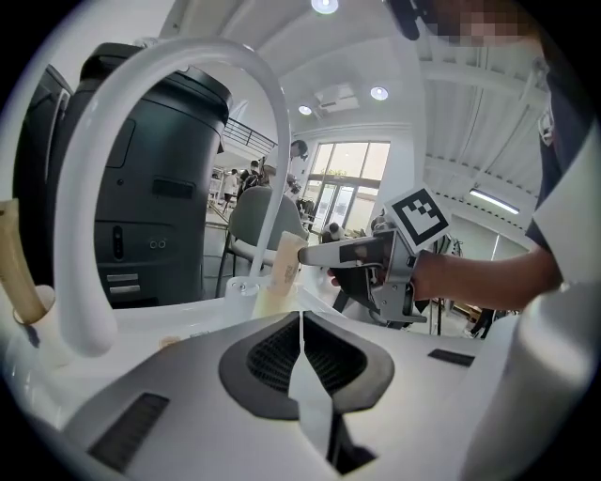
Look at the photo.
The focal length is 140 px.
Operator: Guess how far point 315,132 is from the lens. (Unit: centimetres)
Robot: Around 501.8 centimetres.
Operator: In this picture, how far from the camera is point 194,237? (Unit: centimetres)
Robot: Depth: 41.9 centimetres.
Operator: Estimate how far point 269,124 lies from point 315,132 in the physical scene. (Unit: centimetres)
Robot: 193.5 centimetres or so.
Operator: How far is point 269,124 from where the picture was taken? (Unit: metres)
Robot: 4.586 metres from the camera.
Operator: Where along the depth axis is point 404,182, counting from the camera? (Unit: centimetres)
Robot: Depth: 338.1 centimetres.
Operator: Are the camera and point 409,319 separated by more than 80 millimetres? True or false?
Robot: true
